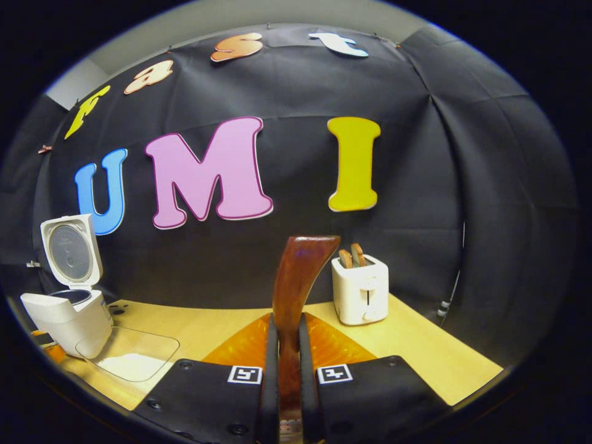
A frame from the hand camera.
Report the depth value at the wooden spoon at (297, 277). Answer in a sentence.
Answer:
I'd say 10.1 cm.
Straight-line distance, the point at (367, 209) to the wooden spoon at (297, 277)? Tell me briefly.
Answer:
About 48.3 cm apart.
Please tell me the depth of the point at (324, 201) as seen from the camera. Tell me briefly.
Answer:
51.7 cm, roughly.
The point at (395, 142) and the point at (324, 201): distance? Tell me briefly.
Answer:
approx 31.6 cm
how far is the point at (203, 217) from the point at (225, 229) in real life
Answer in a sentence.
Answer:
I get 6.9 cm.
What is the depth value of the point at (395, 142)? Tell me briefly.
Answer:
Approximately 50.6 cm.
